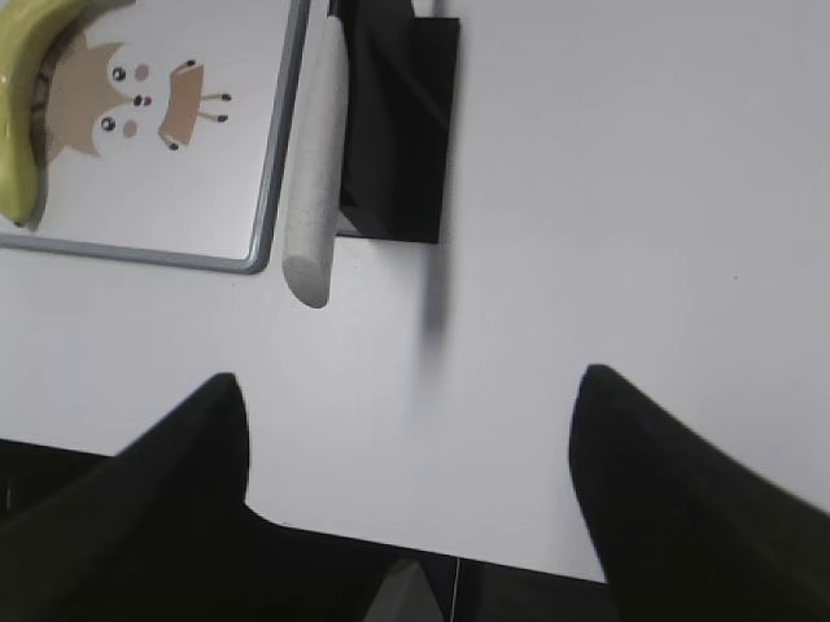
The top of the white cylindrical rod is 6 in above the work surface.
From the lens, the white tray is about 17 in away.
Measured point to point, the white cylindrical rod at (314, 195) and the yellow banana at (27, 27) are 12 in apart.
